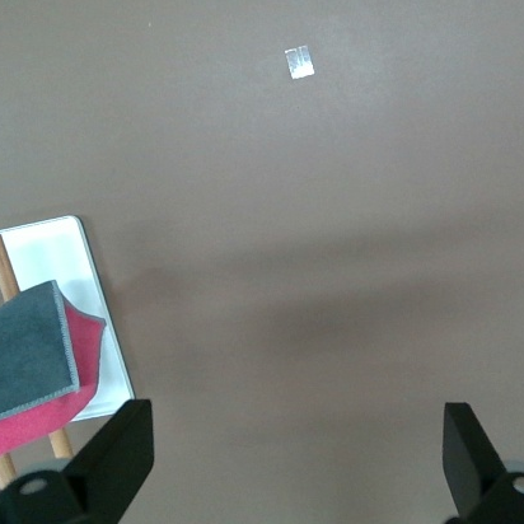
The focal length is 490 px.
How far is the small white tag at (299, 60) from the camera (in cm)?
49.0
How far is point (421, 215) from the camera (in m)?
0.532
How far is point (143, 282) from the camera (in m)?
0.554
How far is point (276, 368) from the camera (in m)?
0.569
